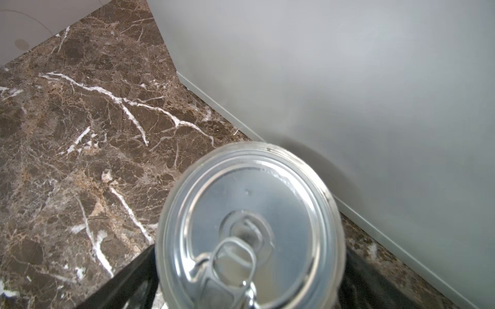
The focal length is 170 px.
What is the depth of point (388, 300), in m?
0.06
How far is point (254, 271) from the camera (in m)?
0.07
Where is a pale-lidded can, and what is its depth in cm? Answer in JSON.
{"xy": [250, 247], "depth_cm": 7.8}
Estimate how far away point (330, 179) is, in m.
0.16
